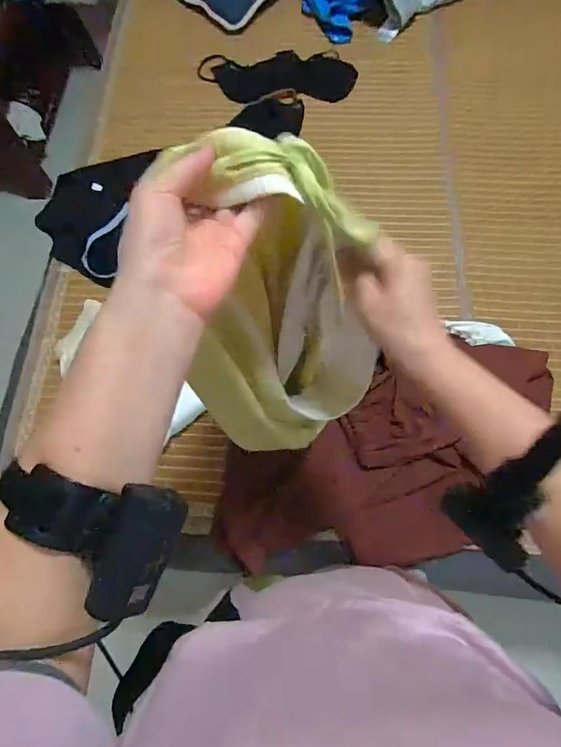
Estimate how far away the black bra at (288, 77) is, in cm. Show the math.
Edge pixels: (198, 77), (358, 75)
Real size ≈ 39.7 cm
Size in the image = √((358 − 198)² + (77 − 75)²) = 160 px
Focal length ≈ 470 px
Distance from the camera = focal length × real size / size in the image = 470 × 39.7 / 160 = 116.6 cm
